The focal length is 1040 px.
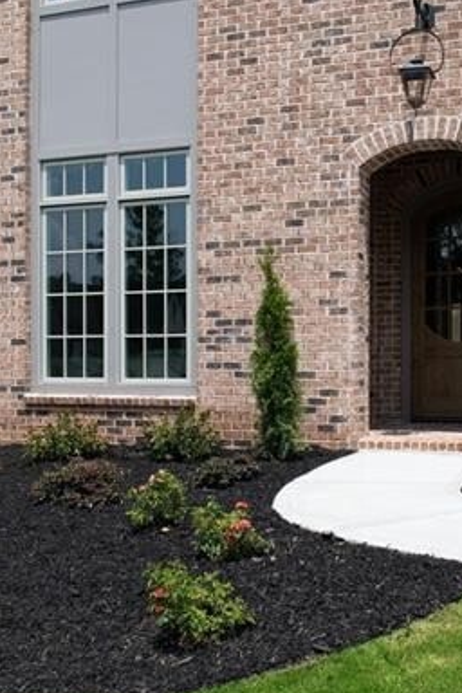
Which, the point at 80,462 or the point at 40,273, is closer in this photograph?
the point at 80,462

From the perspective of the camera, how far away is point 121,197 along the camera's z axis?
10.7 m

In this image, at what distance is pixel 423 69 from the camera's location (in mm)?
9179

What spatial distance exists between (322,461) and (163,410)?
6.35ft

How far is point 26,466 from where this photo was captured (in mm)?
9791

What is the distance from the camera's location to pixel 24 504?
803 centimetres

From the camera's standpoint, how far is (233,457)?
925cm

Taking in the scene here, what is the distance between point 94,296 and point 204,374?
1563mm

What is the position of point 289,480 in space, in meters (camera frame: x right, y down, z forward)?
(0.47, 1.08, 8.44)

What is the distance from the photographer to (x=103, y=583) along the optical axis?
5.89m

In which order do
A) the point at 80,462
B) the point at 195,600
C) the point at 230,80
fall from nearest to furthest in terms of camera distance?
1. the point at 195,600
2. the point at 80,462
3. the point at 230,80

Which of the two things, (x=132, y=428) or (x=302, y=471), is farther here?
(x=132, y=428)

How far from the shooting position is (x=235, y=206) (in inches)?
397

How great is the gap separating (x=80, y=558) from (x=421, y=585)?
7.01 ft

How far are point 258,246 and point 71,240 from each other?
224 centimetres

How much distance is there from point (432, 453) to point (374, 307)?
2.39 metres

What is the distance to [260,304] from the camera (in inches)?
384

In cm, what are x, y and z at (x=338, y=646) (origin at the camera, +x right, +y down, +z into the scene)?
(49, 136, 477)

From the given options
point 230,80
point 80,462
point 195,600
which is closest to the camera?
point 195,600

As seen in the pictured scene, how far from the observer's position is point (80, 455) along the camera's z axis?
10090mm

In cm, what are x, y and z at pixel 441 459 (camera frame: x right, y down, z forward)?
(182, 97, 901)

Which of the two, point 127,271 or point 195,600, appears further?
point 127,271

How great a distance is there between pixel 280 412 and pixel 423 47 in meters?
3.56
